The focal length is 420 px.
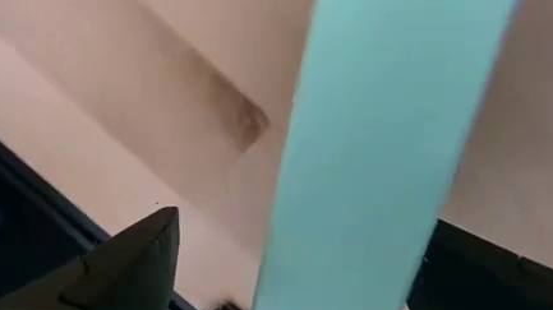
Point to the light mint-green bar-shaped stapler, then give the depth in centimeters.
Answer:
[393,121], 5.8 centimeters

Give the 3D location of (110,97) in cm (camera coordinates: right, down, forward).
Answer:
(-5.6, -1.9, 13.3)

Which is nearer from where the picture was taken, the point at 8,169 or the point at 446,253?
the point at 446,253

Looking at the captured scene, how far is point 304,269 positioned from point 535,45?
7.2 cm

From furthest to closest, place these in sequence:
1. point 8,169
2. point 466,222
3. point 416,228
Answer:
point 8,169 → point 466,222 → point 416,228

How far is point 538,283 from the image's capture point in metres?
0.068

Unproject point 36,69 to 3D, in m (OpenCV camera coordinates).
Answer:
(-0.084, -0.030, 0.136)

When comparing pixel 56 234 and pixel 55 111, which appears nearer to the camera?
pixel 55 111

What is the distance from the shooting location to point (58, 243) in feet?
0.595

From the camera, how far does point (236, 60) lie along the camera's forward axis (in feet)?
0.377

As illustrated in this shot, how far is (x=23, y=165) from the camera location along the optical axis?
16.4 centimetres

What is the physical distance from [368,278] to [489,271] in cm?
2.1

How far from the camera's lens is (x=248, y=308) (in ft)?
0.550

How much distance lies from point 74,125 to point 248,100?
6.9 cm

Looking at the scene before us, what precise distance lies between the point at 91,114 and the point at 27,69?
0.091ft

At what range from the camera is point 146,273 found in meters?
0.078

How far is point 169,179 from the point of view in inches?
5.69

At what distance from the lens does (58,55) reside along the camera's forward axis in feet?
0.429
